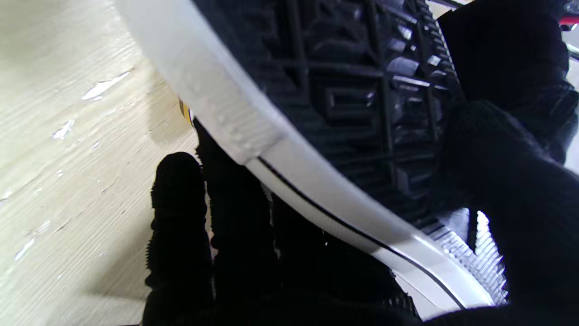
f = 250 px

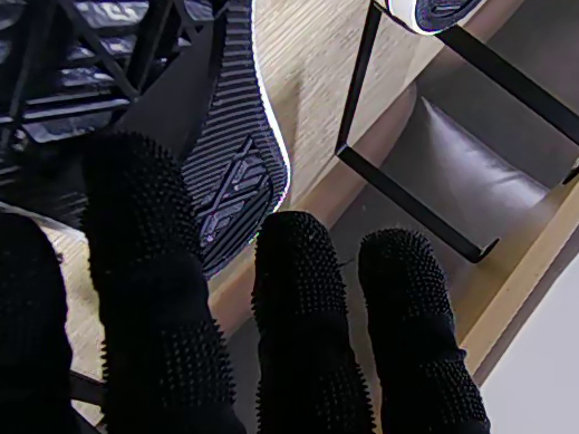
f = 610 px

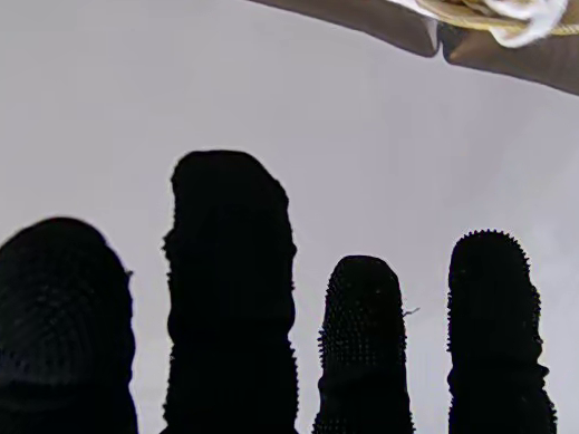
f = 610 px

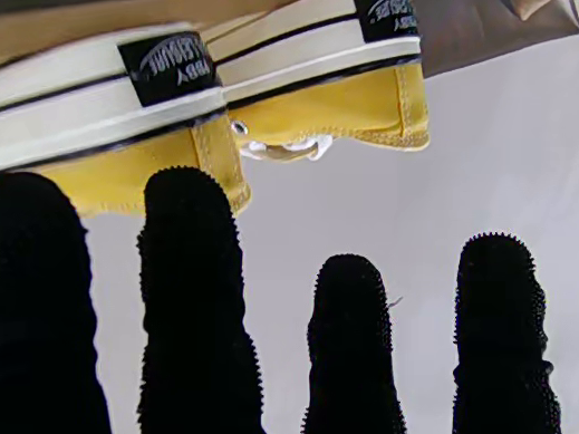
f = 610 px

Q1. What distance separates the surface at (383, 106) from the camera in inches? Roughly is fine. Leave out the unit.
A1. 10

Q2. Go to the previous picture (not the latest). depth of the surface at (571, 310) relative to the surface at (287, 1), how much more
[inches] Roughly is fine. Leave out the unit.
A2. 12

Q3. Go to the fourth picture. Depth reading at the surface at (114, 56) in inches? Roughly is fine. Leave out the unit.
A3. 8

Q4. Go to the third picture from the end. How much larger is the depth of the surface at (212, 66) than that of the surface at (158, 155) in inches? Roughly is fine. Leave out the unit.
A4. 1

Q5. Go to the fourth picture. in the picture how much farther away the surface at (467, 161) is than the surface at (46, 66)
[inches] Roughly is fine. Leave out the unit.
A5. 18

